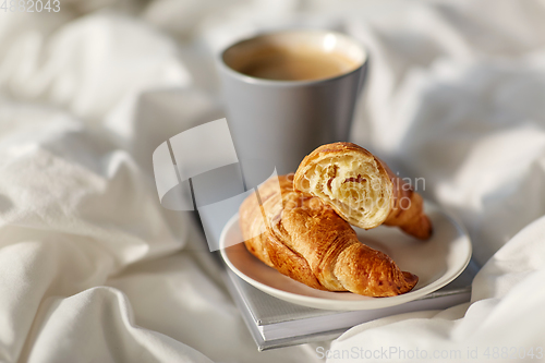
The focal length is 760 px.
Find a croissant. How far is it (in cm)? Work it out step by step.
Location: (316, 244)
Edge pixels: (242, 203), (403, 292)
Size in the image = sqrt((403 - 242)^2 + (292 - 203)^2) = 184 px
Physical size: about 11.1 cm
Depth = focal length * physical size / size in the image = 760 * 11.1 / 184 = 45.8 cm
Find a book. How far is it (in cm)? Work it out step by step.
Location: (325, 323)
Edge pixels: (244, 321), (469, 297)
Size in the image = sqrt((469 - 244)^2 + (321 - 297)^2) = 226 px
Physical size: about 14.0 cm
Depth = focal length * physical size / size in the image = 760 * 14.0 / 226 = 47.1 cm
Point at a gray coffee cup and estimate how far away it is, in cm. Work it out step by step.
Location: (288, 104)
Edge pixels: (237, 152), (354, 40)
Size in the image = sqrt((354 - 237)^2 + (152 - 40)^2) = 162 px
Physical size: about 12.2 cm
Depth = focal length * physical size / size in the image = 760 * 12.2 / 162 = 57.2 cm
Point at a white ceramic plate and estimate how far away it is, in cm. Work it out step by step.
Location: (382, 238)
Edge pixels: (238, 275), (469, 255)
Size in the image = sqrt((469 - 238)^2 + (275 - 255)^2) = 232 px
Physical size: about 14.8 cm
Depth = focal length * physical size / size in the image = 760 * 14.8 / 232 = 48.5 cm
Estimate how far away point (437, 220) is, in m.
0.531
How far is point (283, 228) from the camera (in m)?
0.468
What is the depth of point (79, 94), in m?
0.726
